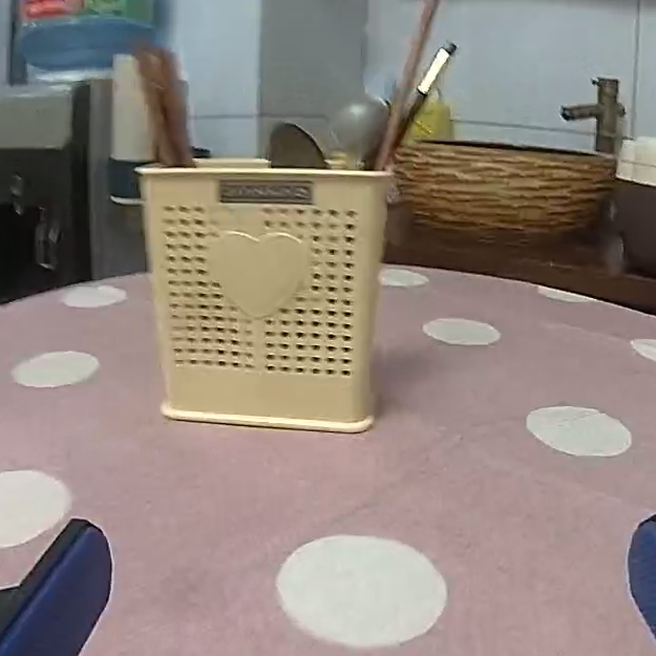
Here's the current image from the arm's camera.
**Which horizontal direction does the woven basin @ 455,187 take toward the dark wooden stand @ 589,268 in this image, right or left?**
right

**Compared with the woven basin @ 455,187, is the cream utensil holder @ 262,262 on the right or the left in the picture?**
left

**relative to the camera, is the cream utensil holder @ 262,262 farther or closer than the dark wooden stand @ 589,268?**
closer

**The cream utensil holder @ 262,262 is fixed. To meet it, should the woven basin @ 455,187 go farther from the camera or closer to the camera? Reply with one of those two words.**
closer

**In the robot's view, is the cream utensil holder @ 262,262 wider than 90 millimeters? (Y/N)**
Y

